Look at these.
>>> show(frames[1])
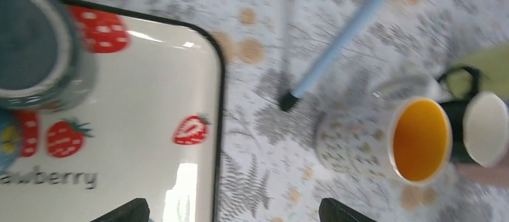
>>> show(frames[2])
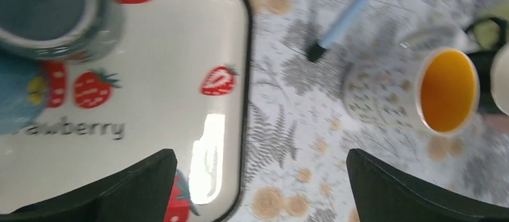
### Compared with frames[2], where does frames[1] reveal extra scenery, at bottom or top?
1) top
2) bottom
1

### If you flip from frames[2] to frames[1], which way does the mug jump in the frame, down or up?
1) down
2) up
1

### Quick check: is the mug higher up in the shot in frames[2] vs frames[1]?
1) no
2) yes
2

